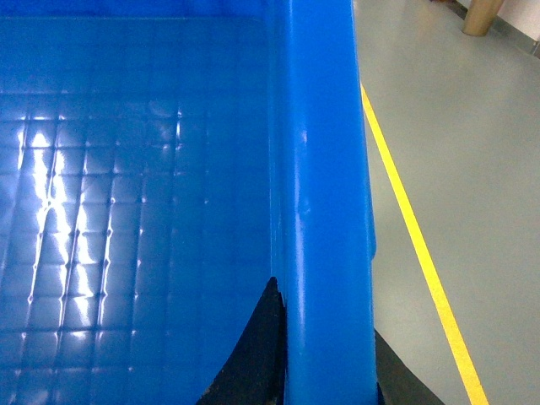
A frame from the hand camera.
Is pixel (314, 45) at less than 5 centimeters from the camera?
nope

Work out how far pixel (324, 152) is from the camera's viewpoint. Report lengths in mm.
70 millimeters

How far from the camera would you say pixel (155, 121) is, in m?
0.243 meters

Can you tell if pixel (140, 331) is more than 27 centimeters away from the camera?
nope

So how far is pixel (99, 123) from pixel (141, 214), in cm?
7.6 centimeters

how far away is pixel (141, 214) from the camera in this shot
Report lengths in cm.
22.7 centimeters

